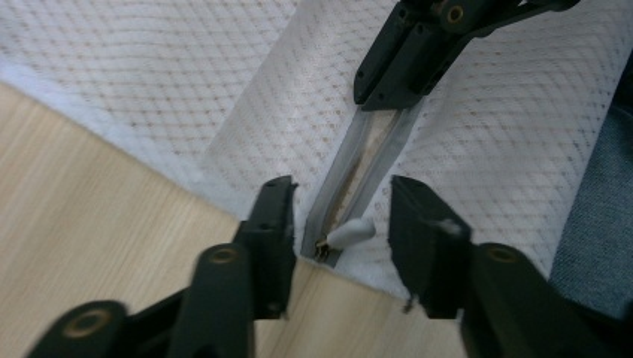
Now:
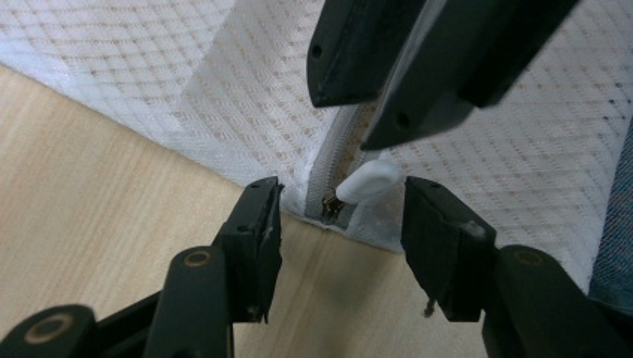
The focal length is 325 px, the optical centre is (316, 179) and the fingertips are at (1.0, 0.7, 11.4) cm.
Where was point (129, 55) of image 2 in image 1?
[163, 112]
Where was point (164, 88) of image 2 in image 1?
[192, 145]
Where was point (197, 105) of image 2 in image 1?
[218, 160]
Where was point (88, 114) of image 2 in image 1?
[126, 158]
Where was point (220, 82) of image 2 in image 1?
[237, 141]
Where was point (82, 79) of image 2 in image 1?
[124, 130]
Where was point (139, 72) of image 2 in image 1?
[171, 128]
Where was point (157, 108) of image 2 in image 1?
[185, 160]
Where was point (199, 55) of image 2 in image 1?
[221, 118]
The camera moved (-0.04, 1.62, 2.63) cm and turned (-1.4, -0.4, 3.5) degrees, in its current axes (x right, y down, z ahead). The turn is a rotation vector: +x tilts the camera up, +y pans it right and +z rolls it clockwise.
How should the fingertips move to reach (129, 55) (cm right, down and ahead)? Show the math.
Match in image 1: (163, 112)
Lens distortion: small
Without the rotation = (163, 112) rotated by (1.4, 0.4, -3.5) degrees = (161, 113)
Parallax in y = 113 - 55 = 58 px
Pixels from centre = 113 - 179 = -66 px
Depth = (focal length × move down - pixels from centre × move ahead) / parallax = (325 × 1.62 - (-66) × 2.63) / 58 = (526.5 - (-173.58)) / 58 = 700.08 / 58 = 12.1 cm
Right of the camera = (x - centre x) × depth / focal length = (129 - 316) × 12.1 / 325 = -7.0 cm
Down from the camera = (y - centre y) × depth / focal length = (55 - 179) × 12.1 / 325 = -4.6 cm
From the fingertips = (right, down, depth) - fingertips = (-7.0, -4.6, 12.1) - (1.0, 0.7, 11.4) = (-8.0, -5.3, 0.7) cm
Between the fingers? no
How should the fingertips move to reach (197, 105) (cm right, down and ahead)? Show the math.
Match in image 1: (218, 160)
Lens distortion: small
Without the rotation = (218, 160) rotated by (1.4, 0.4, -3.5) degrees = (219, 158)
Parallax in y = 158 - 105 = 53 px
Pixels from centre = 158 - 179 = -21 px
Depth = (focal length × move down - pixels from centre × move ahead) / parallax = (325 × 1.62 - (-21) × 2.63) / 53 = (526.5 - (-55.23)) / 53 = 581.73 / 53 = 11.0 cm
Right of the camera = (x - centre x) × depth / focal length = (197 - 316) × 11.0 / 325 = -4.0 cm
Down from the camera = (y - centre y) × depth / focal length = (105 - 179) × 11.0 / 325 = -2.5 cm
From the fingertips = (right, down, depth) - fingertips = (-4.0, -2.5, 11.0) - (1.0, 0.7, 11.4) = (-5.0, -3.2, -0.4) cm
Between the fingers? no
